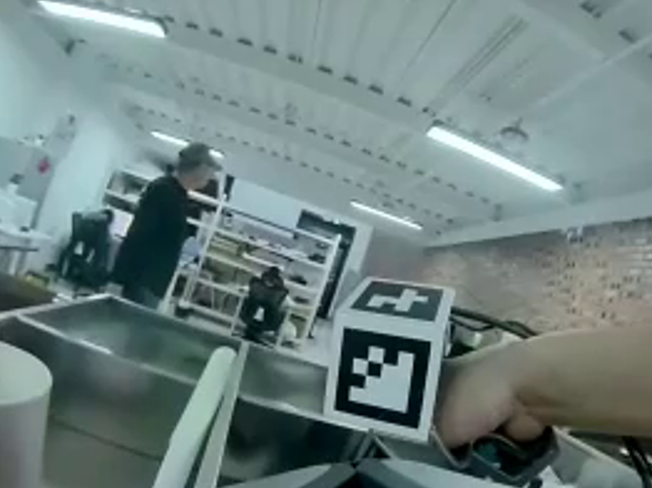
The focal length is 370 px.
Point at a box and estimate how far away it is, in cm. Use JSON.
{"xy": [391, 329], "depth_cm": 21.2}
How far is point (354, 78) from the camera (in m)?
2.966
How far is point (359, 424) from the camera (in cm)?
21.6
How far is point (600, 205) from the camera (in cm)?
287.9
